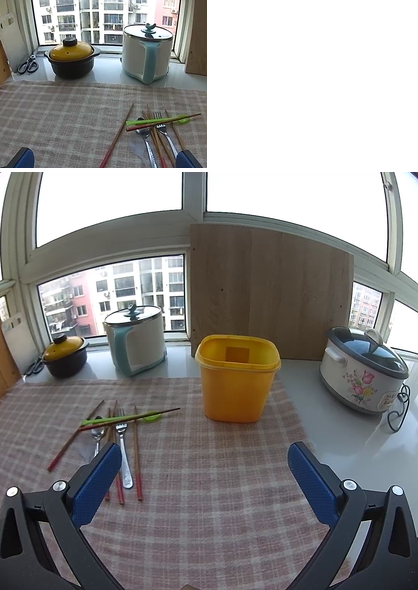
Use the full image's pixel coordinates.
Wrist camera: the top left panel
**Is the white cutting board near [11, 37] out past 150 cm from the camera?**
No.

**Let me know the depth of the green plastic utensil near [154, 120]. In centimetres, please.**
39 cm.

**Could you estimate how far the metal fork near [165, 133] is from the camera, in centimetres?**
37 cm.

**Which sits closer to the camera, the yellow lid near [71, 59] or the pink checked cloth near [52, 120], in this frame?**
The pink checked cloth.

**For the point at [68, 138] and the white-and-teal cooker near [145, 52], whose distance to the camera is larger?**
The white-and-teal cooker near [145, 52].

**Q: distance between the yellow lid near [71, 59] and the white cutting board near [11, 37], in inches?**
12 in.

